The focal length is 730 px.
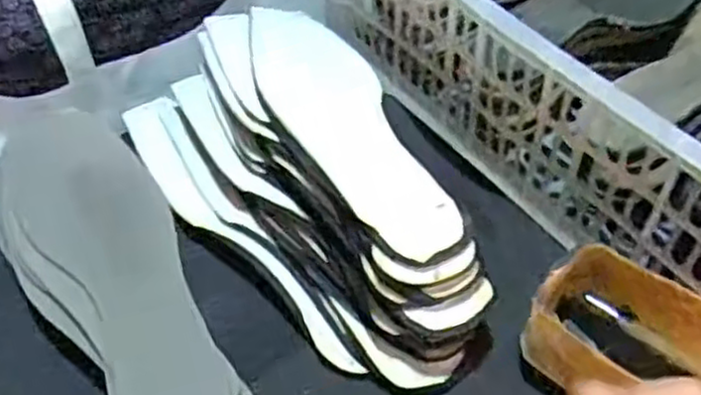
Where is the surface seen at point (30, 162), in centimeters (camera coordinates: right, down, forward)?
(-21.3, -2.3, 49.0)

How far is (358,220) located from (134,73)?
0.366 m

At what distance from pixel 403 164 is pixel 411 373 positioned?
13.0cm

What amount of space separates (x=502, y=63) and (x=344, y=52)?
0.135 metres

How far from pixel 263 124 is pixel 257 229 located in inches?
2.84

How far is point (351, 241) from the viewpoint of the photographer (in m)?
0.437

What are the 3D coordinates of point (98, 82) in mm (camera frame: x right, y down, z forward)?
(-242, -110, 705)

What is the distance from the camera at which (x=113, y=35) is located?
689mm

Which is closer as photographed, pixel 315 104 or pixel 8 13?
pixel 315 104

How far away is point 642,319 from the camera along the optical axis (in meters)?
0.442

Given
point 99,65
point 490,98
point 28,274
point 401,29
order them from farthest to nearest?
point 99,65 → point 401,29 → point 490,98 → point 28,274

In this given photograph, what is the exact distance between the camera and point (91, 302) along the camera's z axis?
0.450m

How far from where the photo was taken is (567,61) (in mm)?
421

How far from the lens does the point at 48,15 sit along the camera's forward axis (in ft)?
2.090

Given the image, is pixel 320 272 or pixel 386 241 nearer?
pixel 386 241

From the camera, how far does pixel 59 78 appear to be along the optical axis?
68.6cm

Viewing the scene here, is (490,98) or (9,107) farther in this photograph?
(9,107)

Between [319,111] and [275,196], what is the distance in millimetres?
65

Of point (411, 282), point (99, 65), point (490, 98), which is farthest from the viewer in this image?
point (99, 65)

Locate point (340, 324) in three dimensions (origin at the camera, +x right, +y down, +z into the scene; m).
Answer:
(-0.006, 0.079, 0.460)

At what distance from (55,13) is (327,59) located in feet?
0.870

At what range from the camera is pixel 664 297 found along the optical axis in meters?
0.419

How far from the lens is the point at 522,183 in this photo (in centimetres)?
52.8
